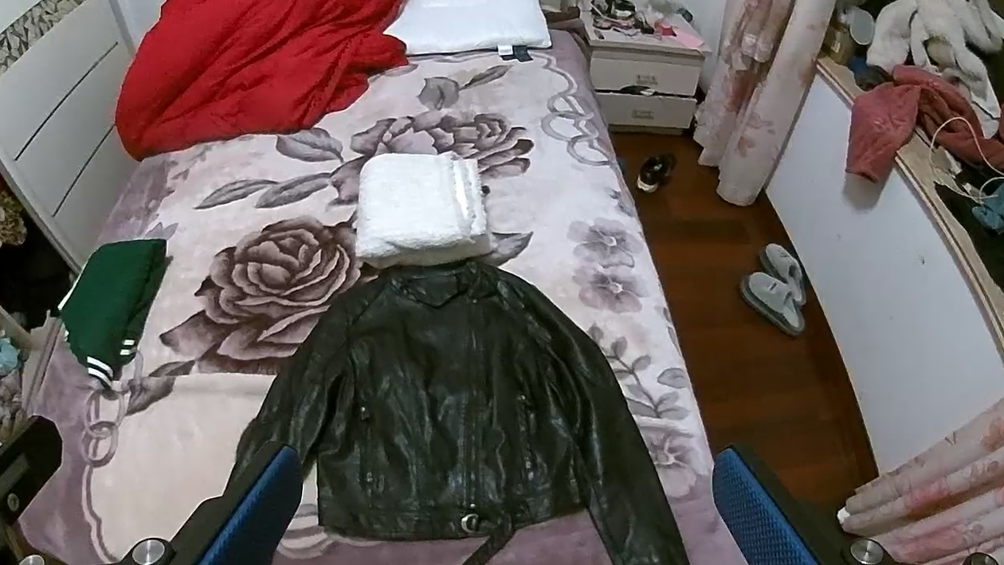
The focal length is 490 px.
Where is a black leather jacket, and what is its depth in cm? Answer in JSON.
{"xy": [455, 410], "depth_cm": 82.8}
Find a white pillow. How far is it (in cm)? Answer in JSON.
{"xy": [476, 14], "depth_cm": 158.6}
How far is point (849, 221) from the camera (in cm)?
128.0
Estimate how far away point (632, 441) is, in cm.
79.1
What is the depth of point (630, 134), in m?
2.078
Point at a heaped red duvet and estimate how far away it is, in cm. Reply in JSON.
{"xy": [256, 42], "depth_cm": 129.1}
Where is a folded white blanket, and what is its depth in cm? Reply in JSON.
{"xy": [421, 209], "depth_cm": 99.7}
